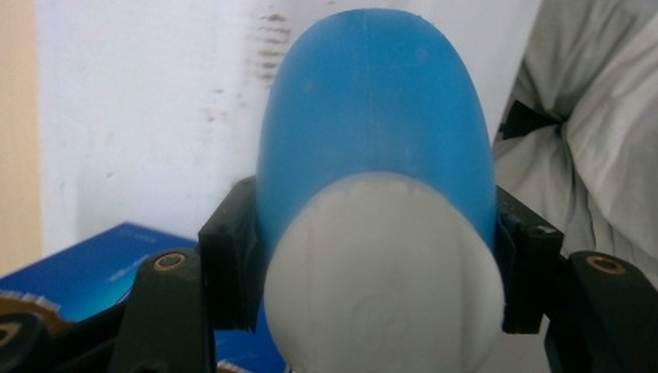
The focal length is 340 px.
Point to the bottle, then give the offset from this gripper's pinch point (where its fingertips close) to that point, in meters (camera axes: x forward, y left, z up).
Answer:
(373, 117), offset (-0.039, 0.000, 0.023)

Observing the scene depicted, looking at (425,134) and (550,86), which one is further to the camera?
(550,86)

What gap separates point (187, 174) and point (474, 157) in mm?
364

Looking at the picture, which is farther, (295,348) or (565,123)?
(565,123)

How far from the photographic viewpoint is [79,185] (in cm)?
40.8

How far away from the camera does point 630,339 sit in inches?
2.10

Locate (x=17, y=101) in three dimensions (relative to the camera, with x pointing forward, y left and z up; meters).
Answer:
(0.402, 0.375, 0.102)

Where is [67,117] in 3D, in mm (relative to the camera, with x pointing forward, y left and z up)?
(386, 303, 80)

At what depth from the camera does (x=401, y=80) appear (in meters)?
0.078

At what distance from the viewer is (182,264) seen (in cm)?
7.1

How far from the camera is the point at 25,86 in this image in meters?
0.393

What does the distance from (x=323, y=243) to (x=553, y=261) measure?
5.3cm

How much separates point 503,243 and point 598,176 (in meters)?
0.430

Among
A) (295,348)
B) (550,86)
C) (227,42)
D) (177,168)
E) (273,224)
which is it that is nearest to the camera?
(295,348)

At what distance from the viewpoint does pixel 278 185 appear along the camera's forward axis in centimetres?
8.0

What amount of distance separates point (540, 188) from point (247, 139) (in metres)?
0.393

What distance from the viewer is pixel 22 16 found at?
0.371 metres

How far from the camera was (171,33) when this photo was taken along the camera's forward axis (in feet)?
1.140
